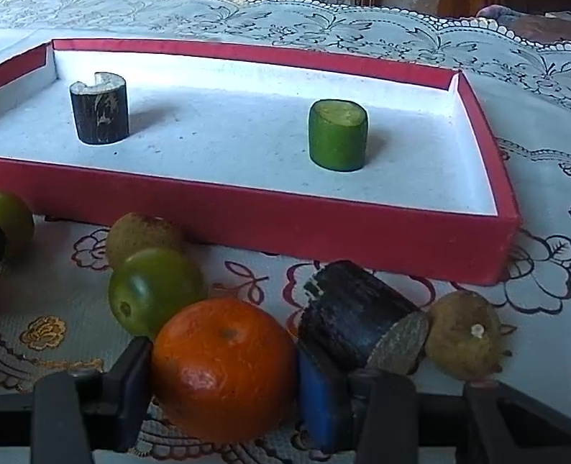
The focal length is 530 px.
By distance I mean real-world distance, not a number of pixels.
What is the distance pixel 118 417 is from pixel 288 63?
1.012ft

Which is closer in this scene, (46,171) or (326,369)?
(326,369)

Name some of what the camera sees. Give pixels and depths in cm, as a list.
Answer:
- green citrus [154,290]: 17.0 cm
- brownish fruit [142,238]: 19.5 cm

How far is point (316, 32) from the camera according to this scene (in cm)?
53.0

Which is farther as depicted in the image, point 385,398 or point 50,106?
point 50,106

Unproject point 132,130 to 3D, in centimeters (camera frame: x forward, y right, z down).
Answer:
(31.6, -9.3, -6.2)

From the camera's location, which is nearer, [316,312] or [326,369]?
[326,369]

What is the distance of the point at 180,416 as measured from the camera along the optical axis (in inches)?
4.83

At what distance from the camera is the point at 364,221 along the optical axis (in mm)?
203

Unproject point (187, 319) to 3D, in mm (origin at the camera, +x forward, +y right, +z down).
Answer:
(132, -24, 22)

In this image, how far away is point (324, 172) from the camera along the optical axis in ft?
0.924

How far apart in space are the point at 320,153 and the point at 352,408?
197 millimetres

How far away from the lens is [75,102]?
0.937ft

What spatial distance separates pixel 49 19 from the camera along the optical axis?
57.2 cm

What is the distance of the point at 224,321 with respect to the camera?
0.132m

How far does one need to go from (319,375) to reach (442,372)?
0.084 m

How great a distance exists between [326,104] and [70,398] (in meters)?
0.228

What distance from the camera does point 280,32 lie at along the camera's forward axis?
0.521 metres
